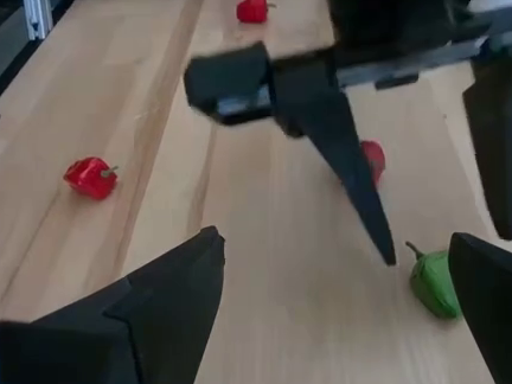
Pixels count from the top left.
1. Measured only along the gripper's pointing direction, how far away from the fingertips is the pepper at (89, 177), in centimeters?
About 15.9 centimeters.
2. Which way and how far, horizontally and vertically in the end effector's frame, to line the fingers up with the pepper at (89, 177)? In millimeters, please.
Move the gripper 166 millimeters to the left and 39 millimeters down.
